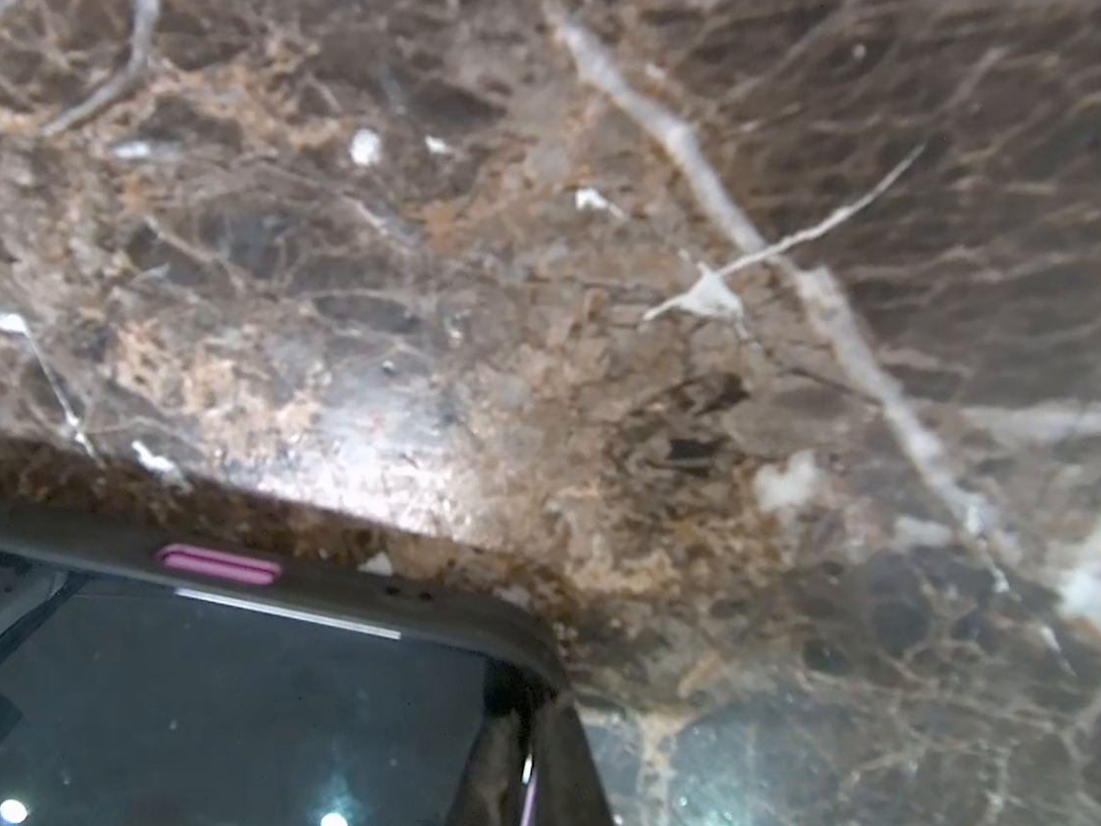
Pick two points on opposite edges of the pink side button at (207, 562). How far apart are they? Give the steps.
Physical span ~ 1.9 cm
Edges: (157, 553), (280, 576)
Span in pixels = sqrt((280 - 157)**2 + (576 - 553)**2) = 125 px
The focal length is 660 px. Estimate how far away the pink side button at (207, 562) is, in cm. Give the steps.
Depth = focal length * physical span / span in pixels = 660 * 1.9 / 125 = 10.0 cm
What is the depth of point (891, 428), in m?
0.084
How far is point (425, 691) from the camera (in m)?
0.100
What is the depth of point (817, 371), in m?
0.083
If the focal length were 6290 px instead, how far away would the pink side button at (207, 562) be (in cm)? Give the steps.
Depth = focal length * physical span / span in pixels = 6290 * 1.9 / 125 = 95.6 cm
